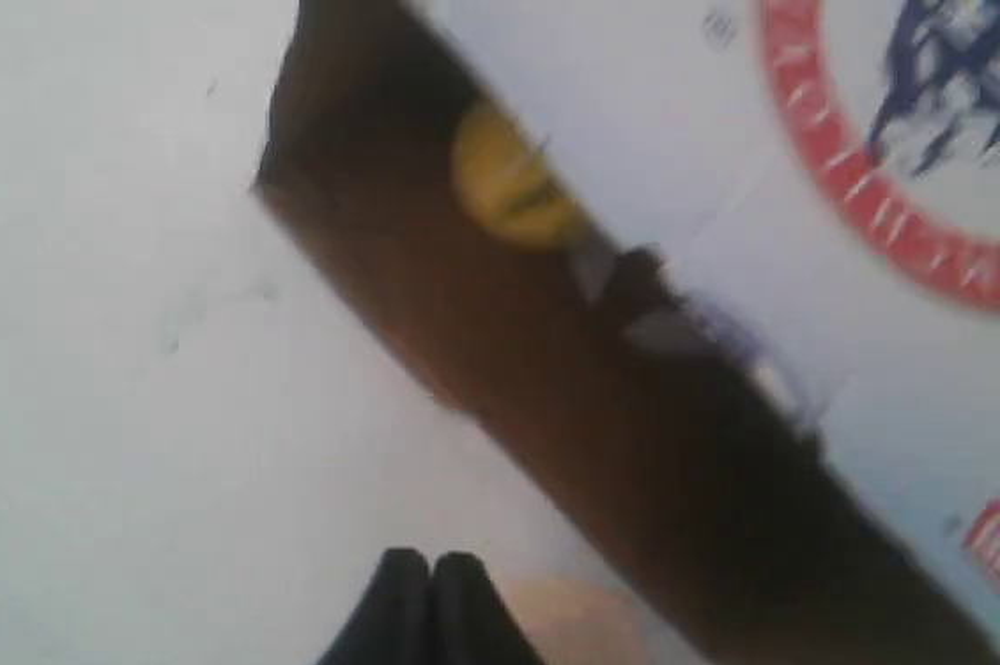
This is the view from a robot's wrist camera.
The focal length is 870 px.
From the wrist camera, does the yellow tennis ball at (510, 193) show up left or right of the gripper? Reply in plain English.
To grasp the yellow tennis ball at (510, 193), the jaws have to slide right.
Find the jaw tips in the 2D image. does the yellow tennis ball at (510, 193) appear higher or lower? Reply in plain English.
In the 2D image, the yellow tennis ball at (510, 193) appears higher than the jaw tips.
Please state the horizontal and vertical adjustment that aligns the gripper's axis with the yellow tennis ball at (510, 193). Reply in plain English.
The sideways and vertical offset from the gripper's axis to the yellow tennis ball at (510, 193) is 1.2 inches right and 1.1 inches up.
